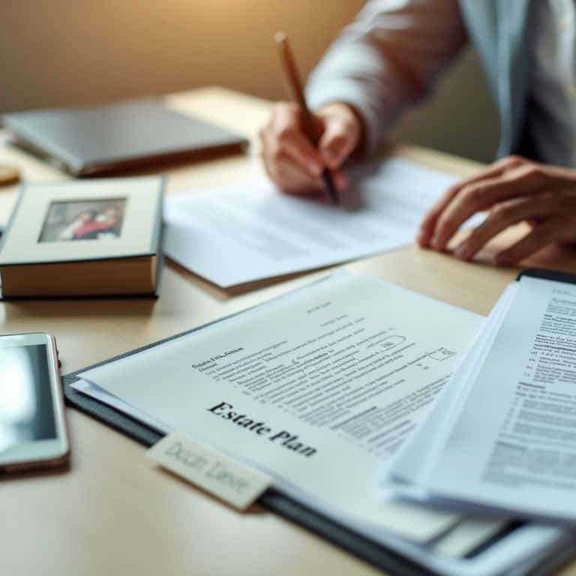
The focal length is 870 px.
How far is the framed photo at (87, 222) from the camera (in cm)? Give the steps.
Endpoints: (42, 222), (124, 218)
Real span ≈ 7.3 cm
Span in pixels = √((124 - 42)² + (222 - 218)²) = 82 px
Depth = focal length × real span / span in pixels = 870 × 7.3 / 82 = 77.5 cm
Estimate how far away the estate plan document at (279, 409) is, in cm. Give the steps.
Endpoints: (94, 383), (455, 516)
Real span ≈ 25.3 cm
Span in pixels = √((455 - 94)² + (516 - 383)²) = 385 px
Depth = focal length × real span / span in pixels = 870 × 25.3 / 385 = 57.2 cm
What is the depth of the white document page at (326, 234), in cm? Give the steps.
Endpoints: (163, 232), (456, 180)
Real span ≈ 30.7 cm
Span in pixels = √((456 - 163)² + (232 - 180)²) = 298 px
Depth = focal length × real span / span in pixels = 870 × 30.7 / 298 = 89.6 cm
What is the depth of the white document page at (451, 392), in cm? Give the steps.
Endpoints: (512, 282), (417, 499)
Real span ≈ 13.6 cm
Span in pixels = √((512 - 417)² + (499 - 282)²) = 237 px
Depth = focal length × real span / span in pixels = 870 × 13.6 / 237 = 49.9 cm
